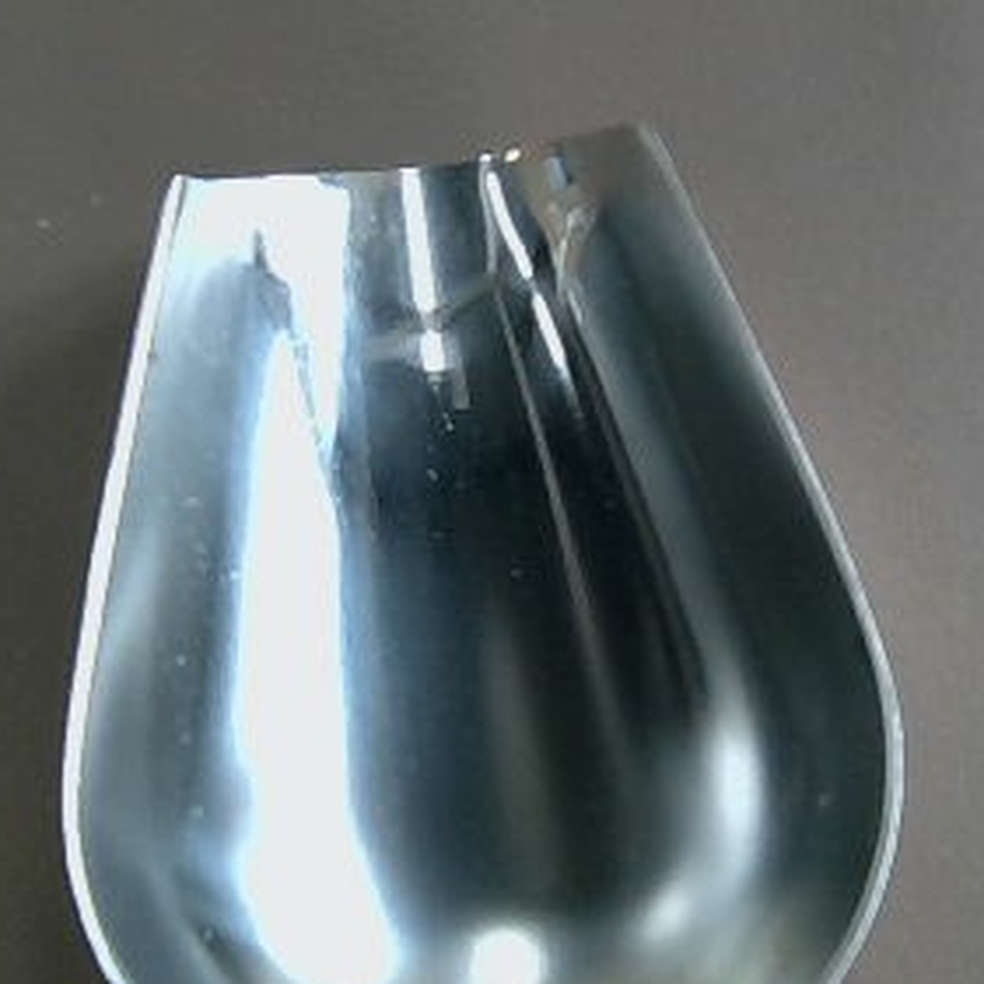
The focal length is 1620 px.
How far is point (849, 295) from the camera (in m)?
0.246
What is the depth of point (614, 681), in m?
0.213
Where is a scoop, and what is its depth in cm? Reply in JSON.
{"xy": [484, 775], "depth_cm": 21.2}
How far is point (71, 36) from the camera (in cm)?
25.7
